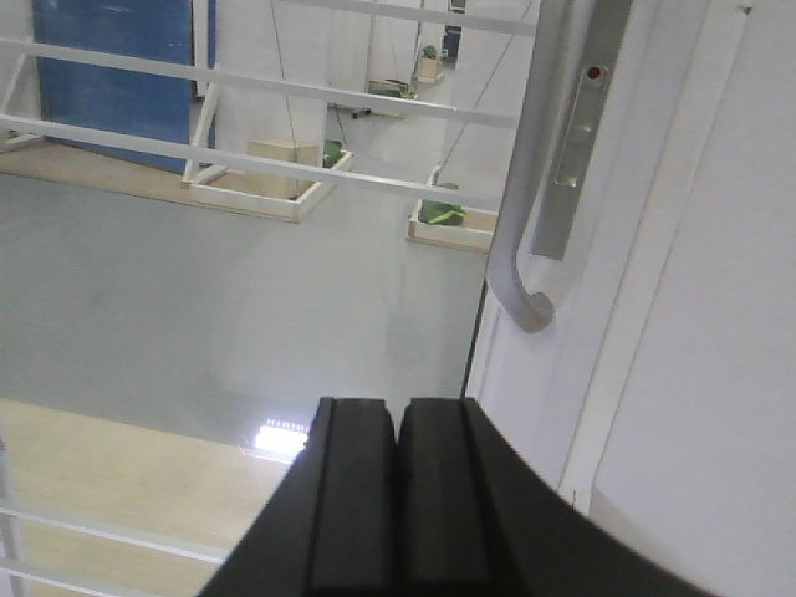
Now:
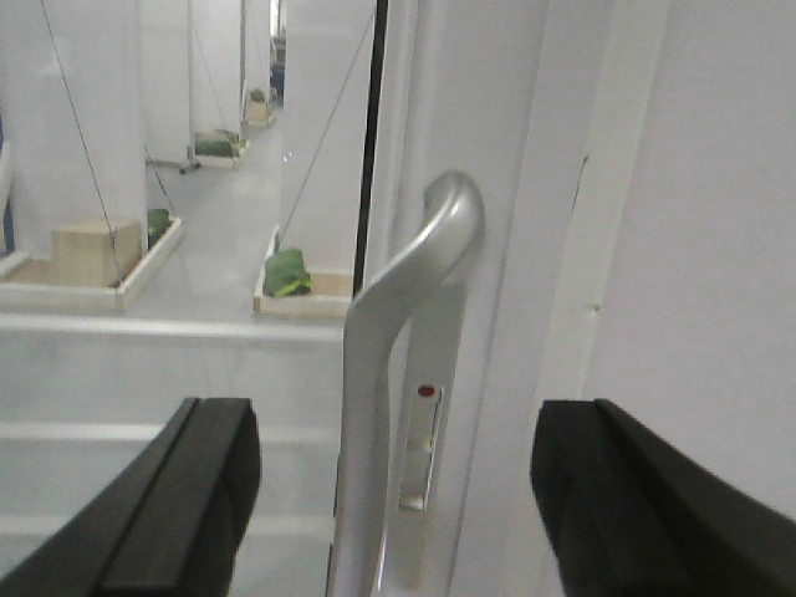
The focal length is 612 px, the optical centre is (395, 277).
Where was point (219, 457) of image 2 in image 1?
on the gripper
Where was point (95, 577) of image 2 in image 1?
on the gripper
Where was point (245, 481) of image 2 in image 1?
on the gripper
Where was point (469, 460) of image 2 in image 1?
[617, 160]
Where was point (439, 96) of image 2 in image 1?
out of view
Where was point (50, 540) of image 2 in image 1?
on the gripper
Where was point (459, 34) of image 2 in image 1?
out of view
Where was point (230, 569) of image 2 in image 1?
on the gripper
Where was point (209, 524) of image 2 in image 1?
on the gripper
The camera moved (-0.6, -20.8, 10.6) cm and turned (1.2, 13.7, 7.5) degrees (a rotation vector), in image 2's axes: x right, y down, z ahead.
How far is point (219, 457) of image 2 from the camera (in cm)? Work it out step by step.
In image 1: it moves with the camera, so can't triangulate
Depth by eye ≈ 9.2 cm
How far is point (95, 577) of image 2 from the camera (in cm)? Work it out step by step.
In image 1: it moves with the camera, so can't triangulate
Depth by eye ≈ 6.8 cm
